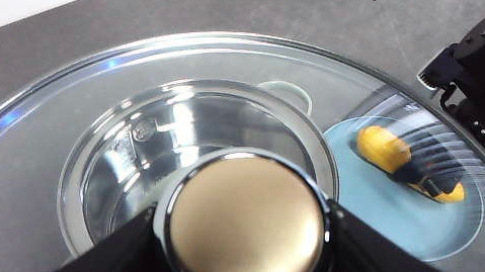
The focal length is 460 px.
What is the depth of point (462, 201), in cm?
52.6
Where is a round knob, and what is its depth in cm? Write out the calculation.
Pixel: (246, 223)
Edge pixels: (169, 230), (323, 230)
Apparent span = 323 - 169 = 154 px
Real span ≈ 3.5 cm
Distance from the camera = focal length * real span / apparent span = 460 * 3.5 / 154 = 10.5 cm
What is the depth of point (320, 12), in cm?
76.6
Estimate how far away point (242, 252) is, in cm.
10.0
